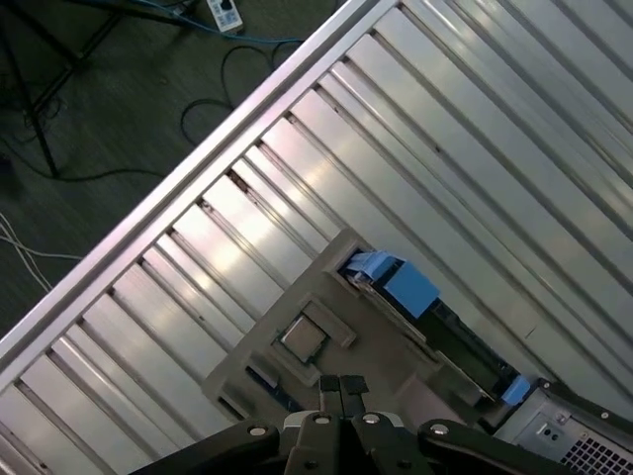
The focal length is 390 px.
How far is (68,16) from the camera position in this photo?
117.4cm

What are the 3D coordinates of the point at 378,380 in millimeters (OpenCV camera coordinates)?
(60, 130, 368)

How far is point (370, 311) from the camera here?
1.210ft

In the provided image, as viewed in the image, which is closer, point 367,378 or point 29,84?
point 367,378

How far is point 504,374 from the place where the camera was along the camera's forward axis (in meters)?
0.22

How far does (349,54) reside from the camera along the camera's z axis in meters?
0.39

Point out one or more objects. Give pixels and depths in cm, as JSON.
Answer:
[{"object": "small square silver chip", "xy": [302, 339], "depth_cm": 35.8}]

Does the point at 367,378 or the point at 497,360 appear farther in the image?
the point at 367,378

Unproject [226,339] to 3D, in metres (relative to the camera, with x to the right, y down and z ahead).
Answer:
(-0.084, 0.094, 0.375)

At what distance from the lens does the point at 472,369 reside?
22.4cm

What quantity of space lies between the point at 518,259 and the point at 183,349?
339 mm

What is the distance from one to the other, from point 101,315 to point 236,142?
0.687ft

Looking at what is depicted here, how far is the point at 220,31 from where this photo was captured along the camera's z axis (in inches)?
48.34

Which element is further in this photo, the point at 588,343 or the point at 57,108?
the point at 57,108

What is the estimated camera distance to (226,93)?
122.9 cm

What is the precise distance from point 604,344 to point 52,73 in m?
1.48

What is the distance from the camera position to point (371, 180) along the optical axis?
38.4 centimetres

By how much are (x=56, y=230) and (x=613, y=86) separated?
1.36 m
